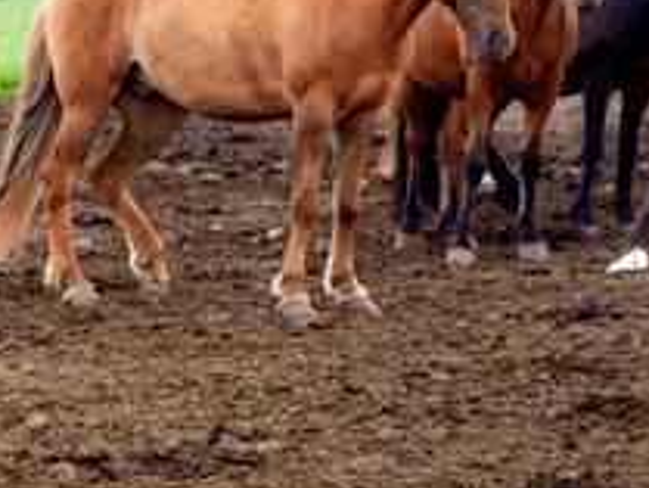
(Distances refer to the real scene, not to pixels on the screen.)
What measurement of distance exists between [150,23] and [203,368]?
2.17 metres

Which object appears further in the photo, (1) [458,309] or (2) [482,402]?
(1) [458,309]

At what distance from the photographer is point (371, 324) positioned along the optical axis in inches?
432

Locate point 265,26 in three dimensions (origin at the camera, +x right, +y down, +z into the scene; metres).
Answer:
(-0.24, -0.87, 11.26)

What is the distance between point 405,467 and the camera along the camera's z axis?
8.20 meters

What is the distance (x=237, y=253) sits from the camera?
13.3 m

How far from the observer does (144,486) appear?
26.1ft

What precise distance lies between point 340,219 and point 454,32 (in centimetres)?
208

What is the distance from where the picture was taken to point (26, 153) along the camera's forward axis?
12.1 m

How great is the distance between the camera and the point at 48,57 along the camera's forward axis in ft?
39.6

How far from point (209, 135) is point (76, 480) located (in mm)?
11315

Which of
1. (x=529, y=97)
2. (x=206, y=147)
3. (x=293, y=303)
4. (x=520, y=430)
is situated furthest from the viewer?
(x=206, y=147)

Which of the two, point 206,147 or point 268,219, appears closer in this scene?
point 268,219

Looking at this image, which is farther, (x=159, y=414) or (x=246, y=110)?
(x=246, y=110)

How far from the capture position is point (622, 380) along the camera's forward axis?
31.5 feet

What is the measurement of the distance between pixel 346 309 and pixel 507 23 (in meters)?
1.34

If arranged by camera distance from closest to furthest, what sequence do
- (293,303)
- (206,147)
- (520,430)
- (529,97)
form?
1. (520,430)
2. (293,303)
3. (529,97)
4. (206,147)

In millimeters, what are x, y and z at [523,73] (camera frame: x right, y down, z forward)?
(939, -809, 13227)

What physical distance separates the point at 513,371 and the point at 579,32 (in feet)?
16.5

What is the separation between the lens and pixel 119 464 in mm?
8182

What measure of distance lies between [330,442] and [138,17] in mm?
3586

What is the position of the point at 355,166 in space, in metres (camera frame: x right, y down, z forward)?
(0.12, -0.31, 11.27)
